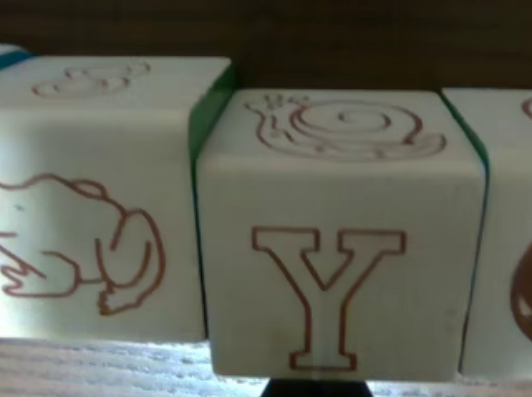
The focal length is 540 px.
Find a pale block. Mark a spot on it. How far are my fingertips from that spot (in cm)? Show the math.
Where the fingertips would meet: pixel (305, 386), depth: about 9.5 cm
Pale block: pixel (342, 169), depth: about 5.5 cm
Ahead = object depth - fingertip depth = 5.5 - 9.5 = -4.0 cm
Right of the fingertips: about 0.4 cm
Down from the fingertips: about -3.7 cm
Distance = sqrt(ahead^2 + right^2 + down^2) = sqrt((-4.0)^2 + 0.4^2 + (-3.7)^2) = 5.5 cm
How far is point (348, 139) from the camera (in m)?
0.06
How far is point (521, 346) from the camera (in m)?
0.06
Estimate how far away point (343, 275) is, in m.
0.06
